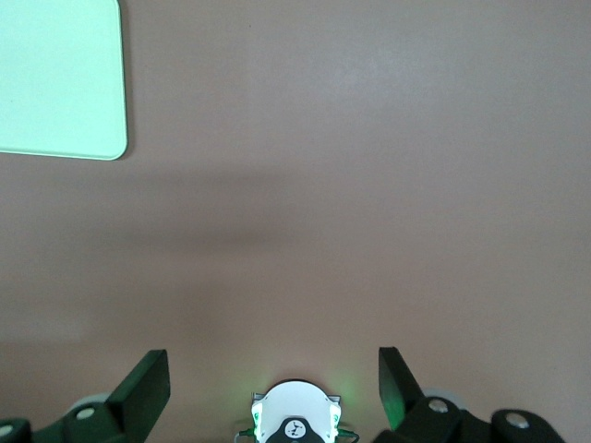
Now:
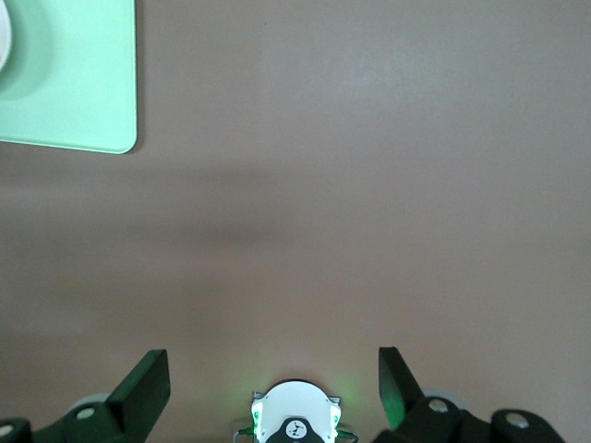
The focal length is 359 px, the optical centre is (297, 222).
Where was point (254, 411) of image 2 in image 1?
[254, 412]
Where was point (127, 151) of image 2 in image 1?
[118, 158]
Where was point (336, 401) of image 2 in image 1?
[336, 399]
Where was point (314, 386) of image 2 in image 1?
[313, 385]
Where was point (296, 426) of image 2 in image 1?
[295, 426]
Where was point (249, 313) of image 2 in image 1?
[246, 314]
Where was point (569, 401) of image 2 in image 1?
[569, 392]
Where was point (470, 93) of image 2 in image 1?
[457, 87]
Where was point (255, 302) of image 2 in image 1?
[251, 303]
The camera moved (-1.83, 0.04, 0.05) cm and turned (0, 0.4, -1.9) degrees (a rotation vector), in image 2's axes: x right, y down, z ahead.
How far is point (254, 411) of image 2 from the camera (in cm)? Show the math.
Match in image 1: (254, 412)
Lens distortion: small
With the camera's turn undone = (254, 412) rotated by (0, -0.4, 1.9) degrees = (245, 411)
Shift in x = 245 - 254 = -9 px, too small to triangulate
Depth ≈ 73.9 cm
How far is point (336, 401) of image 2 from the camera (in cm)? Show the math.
Match in image 1: (336, 399)
Lens distortion: small
With the camera's turn undone = (336, 399) rotated by (0, -0.4, 1.9) degrees = (328, 400)
Shift in x = 328 - 336 = -8 px, too small to triangulate
Depth ≈ 75.0 cm
